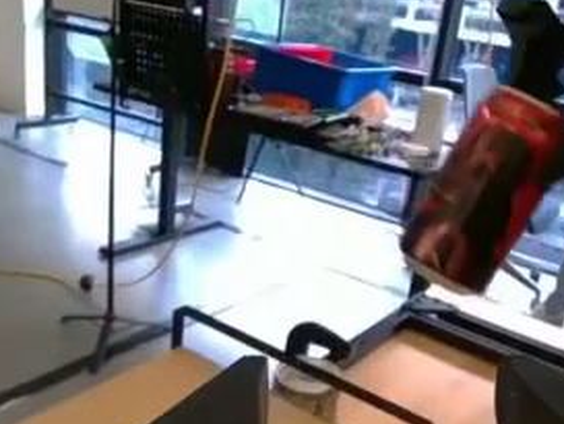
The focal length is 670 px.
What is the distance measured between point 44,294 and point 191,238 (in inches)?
35.48

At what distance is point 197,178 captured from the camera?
370.8cm

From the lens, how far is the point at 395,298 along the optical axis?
2980mm

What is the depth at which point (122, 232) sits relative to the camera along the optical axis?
326.2 centimetres

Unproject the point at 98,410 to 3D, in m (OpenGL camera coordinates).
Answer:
(-0.113, -0.122, -0.408)

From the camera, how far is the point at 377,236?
3.68 m

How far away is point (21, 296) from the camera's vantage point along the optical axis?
261.6cm

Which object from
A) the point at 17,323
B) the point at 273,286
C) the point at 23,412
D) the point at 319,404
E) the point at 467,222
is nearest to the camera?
the point at 467,222

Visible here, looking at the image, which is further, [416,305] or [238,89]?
[238,89]

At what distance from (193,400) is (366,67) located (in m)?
2.78

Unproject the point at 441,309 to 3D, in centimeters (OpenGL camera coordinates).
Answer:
(21.9, -13.4, -90.3)

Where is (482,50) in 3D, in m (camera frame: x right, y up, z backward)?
(1.027, 0.820, -3.437)

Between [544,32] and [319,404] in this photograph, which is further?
[319,404]

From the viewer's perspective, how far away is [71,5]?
13.894 feet

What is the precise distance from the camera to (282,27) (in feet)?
12.66

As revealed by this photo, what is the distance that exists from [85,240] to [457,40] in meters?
2.11

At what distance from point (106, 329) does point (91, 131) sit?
8.584 feet

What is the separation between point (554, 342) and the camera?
0.85 m

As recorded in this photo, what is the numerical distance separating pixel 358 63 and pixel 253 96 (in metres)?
0.48

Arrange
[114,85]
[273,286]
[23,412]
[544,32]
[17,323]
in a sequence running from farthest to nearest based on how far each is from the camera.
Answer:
[273,286] → [114,85] → [17,323] → [23,412] → [544,32]

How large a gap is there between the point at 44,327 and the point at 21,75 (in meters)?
2.78

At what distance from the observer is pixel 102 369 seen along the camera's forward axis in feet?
7.22

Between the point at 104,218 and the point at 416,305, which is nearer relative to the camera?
the point at 416,305
